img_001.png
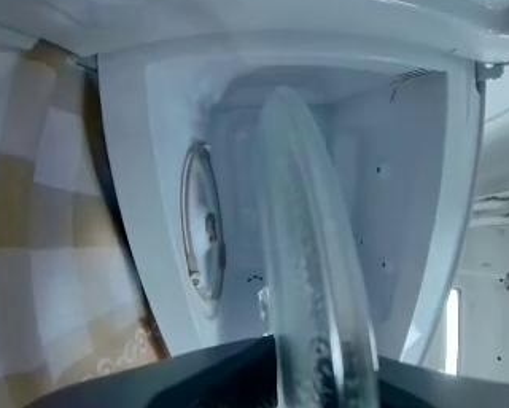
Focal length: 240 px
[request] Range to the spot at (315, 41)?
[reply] 10.8 centimetres
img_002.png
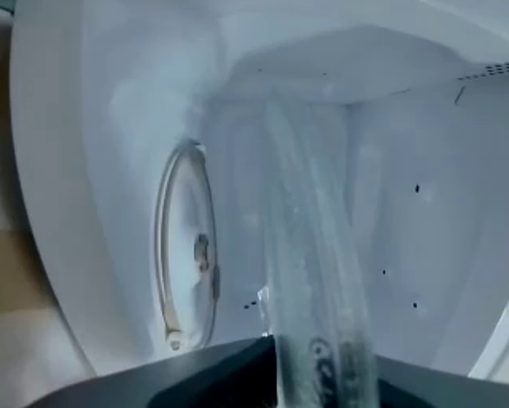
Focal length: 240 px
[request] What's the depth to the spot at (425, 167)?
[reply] 16.4 centimetres
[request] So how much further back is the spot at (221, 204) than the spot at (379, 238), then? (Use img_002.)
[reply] 6.0 centimetres
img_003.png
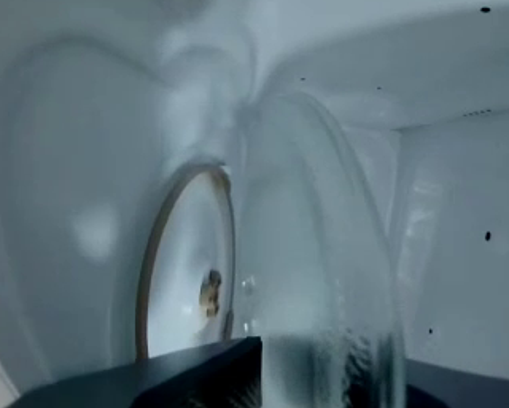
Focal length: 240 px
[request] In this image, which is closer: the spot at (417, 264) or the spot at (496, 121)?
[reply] the spot at (496, 121)
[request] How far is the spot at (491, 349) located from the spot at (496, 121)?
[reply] 15.3 centimetres
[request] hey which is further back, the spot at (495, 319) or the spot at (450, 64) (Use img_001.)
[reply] the spot at (495, 319)
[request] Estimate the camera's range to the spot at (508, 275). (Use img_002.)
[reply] 8.0 centimetres
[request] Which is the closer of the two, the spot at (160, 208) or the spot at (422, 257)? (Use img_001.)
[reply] the spot at (160, 208)
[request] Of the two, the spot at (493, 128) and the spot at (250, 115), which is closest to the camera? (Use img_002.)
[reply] the spot at (493, 128)
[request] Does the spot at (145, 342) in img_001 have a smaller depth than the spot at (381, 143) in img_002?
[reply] yes
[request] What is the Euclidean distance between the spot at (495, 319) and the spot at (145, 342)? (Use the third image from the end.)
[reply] 365.4 centimetres
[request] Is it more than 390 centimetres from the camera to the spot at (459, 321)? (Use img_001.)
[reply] no
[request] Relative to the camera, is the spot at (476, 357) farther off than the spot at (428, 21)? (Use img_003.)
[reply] yes
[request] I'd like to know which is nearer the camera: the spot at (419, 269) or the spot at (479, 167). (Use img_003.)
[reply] the spot at (479, 167)
